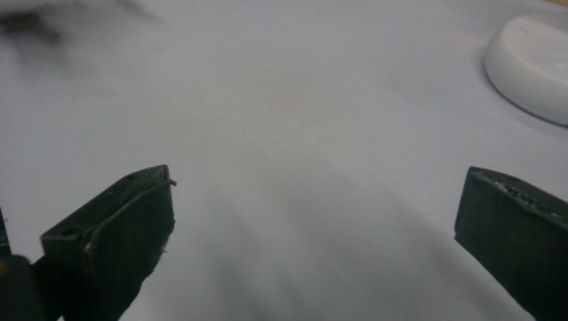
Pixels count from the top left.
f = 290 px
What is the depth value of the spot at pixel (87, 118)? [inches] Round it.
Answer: 8 inches
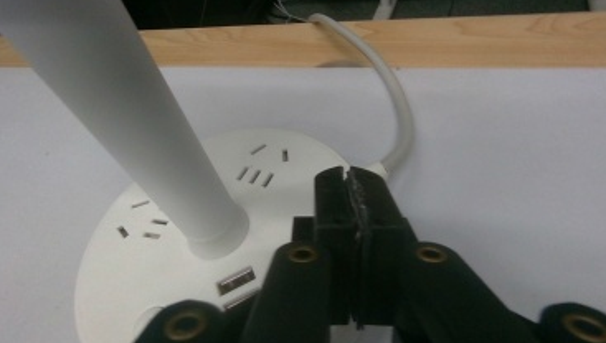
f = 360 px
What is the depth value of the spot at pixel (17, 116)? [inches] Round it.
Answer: 11 inches
